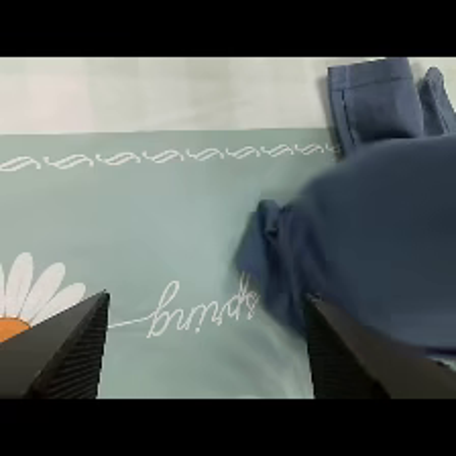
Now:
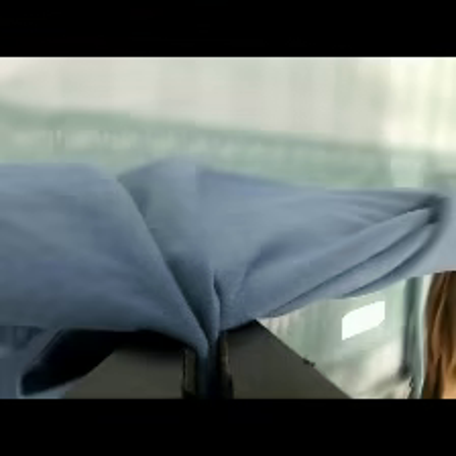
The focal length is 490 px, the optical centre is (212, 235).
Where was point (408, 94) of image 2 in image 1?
out of view
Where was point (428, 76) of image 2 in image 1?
out of view
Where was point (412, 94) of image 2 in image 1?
out of view
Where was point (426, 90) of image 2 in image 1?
out of view
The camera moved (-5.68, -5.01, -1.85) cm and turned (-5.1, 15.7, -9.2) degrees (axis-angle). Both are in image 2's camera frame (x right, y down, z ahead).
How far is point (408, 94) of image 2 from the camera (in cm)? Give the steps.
Match in image 1: out of view, so can't triangulate
Estimated depth ≈ 64.0 cm
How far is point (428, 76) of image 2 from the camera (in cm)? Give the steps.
Match in image 1: out of view, so can't triangulate
Estimated depth ≈ 67.4 cm
